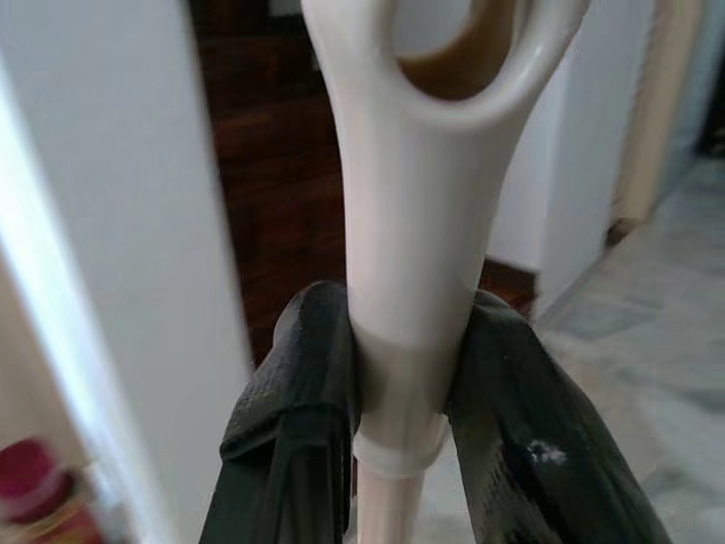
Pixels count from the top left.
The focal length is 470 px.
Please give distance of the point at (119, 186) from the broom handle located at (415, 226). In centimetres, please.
about 40.1 cm
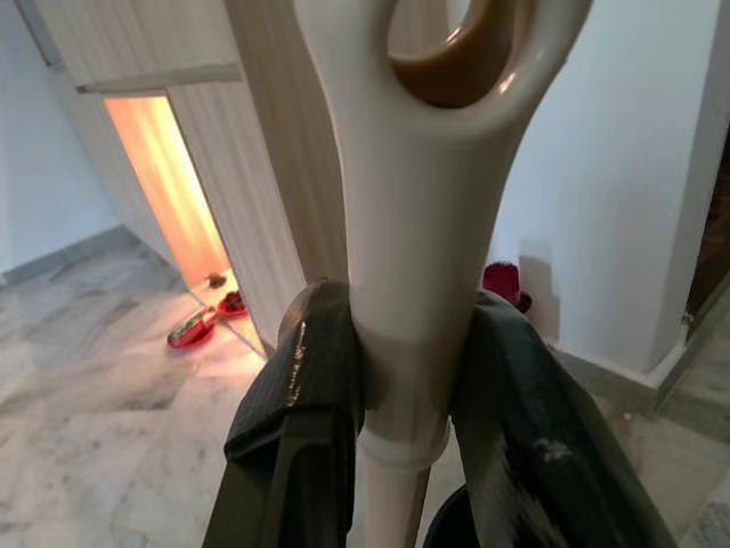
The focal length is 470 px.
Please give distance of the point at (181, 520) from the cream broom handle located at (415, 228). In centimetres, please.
about 110.8 cm
